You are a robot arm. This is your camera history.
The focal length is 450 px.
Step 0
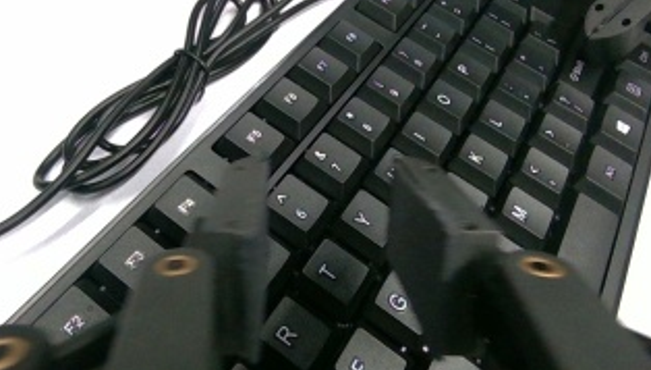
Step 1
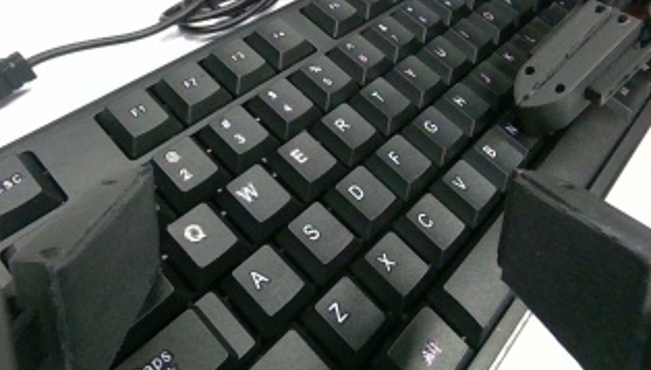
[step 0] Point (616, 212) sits 15 centimetres from the camera.
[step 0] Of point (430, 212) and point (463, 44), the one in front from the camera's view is point (430, 212).
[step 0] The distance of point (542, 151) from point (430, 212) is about 9 centimetres.
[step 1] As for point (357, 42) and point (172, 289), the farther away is point (357, 42).
